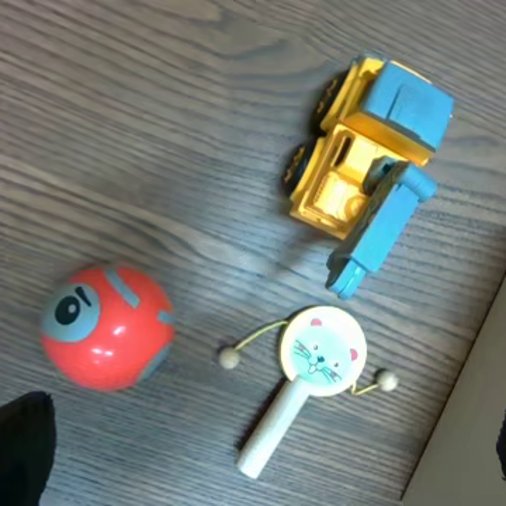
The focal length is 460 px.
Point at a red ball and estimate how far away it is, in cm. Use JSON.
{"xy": [107, 325], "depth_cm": 19.7}
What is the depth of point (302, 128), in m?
0.270
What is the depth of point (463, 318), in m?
0.287
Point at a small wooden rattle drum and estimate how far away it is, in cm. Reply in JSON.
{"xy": [323, 339], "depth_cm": 26.2}
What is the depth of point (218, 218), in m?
0.261
